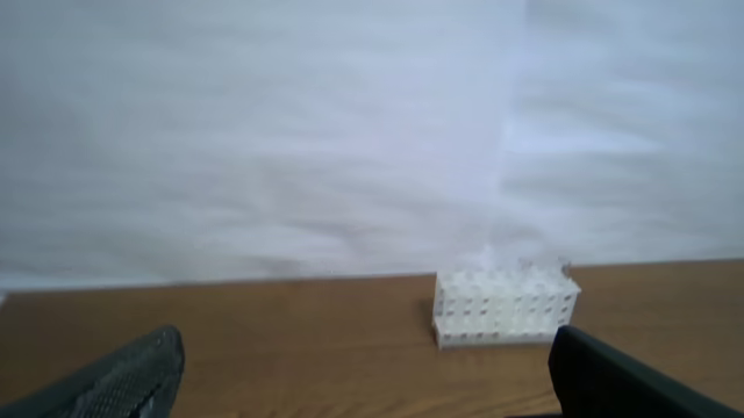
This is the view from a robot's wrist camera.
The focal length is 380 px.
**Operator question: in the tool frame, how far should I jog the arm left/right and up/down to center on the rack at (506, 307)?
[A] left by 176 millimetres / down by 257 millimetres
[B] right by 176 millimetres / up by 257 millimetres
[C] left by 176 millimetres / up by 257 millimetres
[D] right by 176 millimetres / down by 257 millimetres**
D

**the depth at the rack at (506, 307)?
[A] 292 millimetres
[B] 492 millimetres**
B

